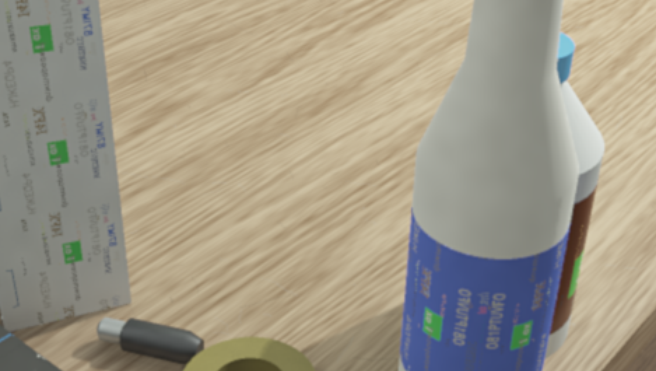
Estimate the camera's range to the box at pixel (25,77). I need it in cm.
Close to 44.5 centimeters.
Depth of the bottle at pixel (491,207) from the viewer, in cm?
36.7 centimeters, roughly.
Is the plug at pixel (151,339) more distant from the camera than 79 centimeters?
No.
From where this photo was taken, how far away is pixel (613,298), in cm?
Somewhere near 54.0 centimeters.
